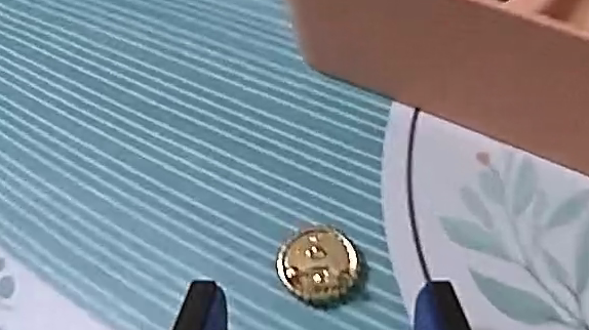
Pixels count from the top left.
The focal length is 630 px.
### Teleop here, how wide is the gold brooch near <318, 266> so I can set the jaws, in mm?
19

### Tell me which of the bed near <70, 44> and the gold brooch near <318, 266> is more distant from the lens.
bed

